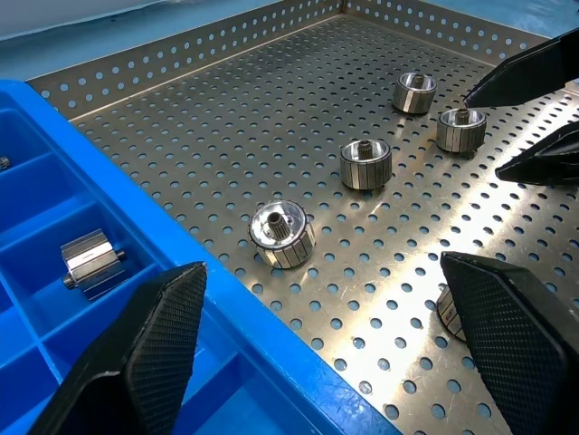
Operator: Is distance camera to the spot at <138, 213> smaller than 0.071 meters?
Robot: No
Operator: Is distance camera to the spot at <158, 258> smaller than 0.2 meters?
Robot: Yes
Operator: Is distance camera to the spot at <151, 48> smaller than 0.6 meters?
Robot: Yes
Operator: Is distance camera to the spot at <325, 202> smaller than 0.12 meters?
Robot: No
Operator: Is distance camera to the spot at <185, 319> smaller than 0.067 meters?
Robot: No
Operator: Is distance camera to the spot at <71, 153> smaller than 0.1 meters?
Robot: No
Operator: Guess how far the spot at <31, 410> is from the lens. Tell me briefly.
Robot: Its depth is about 0.154 meters.
Operator: Could you tell me how far apart the spot at <325, 202> and the spot at <158, 258> really are? Tell me briefly.
Robot: It comes to 0.138 meters.
